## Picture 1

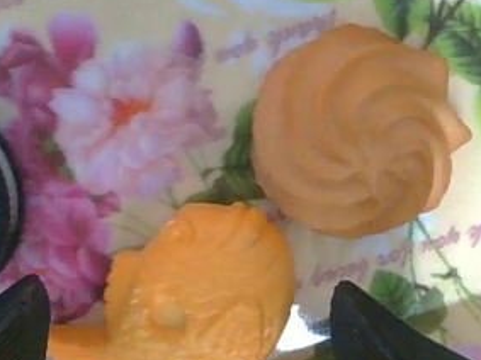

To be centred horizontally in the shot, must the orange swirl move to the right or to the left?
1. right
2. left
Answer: 2
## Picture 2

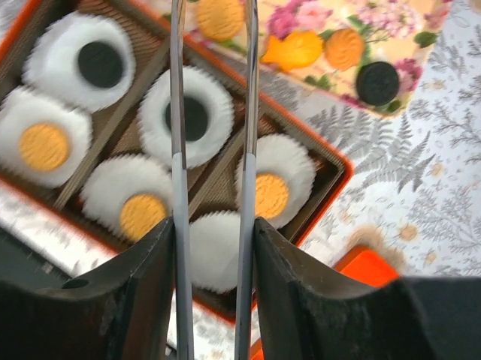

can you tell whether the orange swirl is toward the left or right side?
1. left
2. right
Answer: 2
